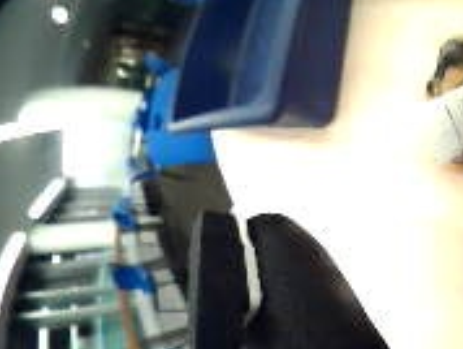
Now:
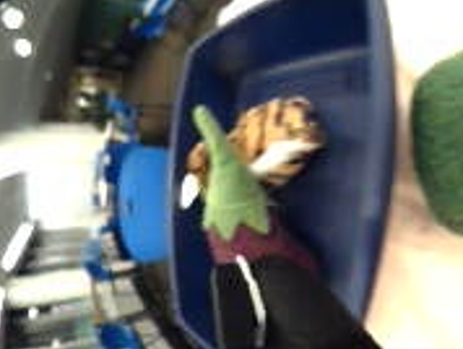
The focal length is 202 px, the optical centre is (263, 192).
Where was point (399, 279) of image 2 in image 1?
[391, 27]
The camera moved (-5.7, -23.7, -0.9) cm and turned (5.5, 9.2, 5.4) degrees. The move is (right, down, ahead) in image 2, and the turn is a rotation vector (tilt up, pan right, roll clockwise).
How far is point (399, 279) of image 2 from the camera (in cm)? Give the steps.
Same point in image 1: (391, 27)
Lens distortion: too large to triangulate
Depth by eye ≈ 17.0 cm
